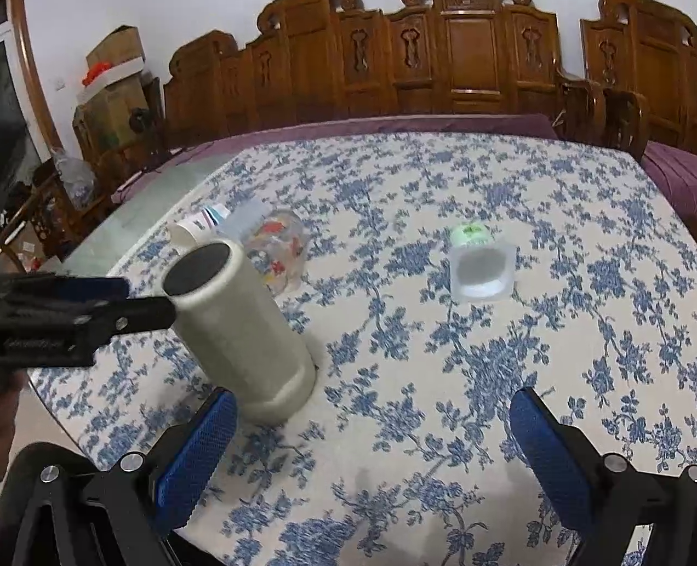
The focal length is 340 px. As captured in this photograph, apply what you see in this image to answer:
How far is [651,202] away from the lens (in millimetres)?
377

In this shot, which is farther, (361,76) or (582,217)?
(361,76)

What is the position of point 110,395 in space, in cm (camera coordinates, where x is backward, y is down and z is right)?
(-31.3, 12.9, -28.7)

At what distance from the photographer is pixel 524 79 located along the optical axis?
994mm

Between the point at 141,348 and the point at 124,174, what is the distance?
5.772 feet

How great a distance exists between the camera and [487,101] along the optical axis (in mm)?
1103

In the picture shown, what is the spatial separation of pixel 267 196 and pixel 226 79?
138.3 cm

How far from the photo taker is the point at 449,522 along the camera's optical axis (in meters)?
0.173

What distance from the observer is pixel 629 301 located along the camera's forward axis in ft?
0.859

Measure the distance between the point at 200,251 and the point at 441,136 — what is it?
2.043ft

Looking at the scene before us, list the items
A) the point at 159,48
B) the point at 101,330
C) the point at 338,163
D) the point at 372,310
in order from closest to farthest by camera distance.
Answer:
1. the point at 101,330
2. the point at 372,310
3. the point at 338,163
4. the point at 159,48

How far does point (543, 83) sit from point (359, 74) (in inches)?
29.84

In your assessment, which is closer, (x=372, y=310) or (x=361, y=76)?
(x=372, y=310)

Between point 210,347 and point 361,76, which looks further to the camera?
point 361,76

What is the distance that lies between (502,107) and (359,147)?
78.9 centimetres

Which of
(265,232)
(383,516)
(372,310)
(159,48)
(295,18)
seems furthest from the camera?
(159,48)

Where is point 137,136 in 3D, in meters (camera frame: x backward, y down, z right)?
(-1.597, -0.884, -1.278)

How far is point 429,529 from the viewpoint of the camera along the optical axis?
173mm

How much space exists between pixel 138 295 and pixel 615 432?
0.605m

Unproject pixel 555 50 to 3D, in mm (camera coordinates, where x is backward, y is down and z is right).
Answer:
(-876, -907, 759)

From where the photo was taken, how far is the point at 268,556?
0.571 feet

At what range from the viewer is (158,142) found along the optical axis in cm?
173.1

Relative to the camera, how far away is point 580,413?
0.202 meters
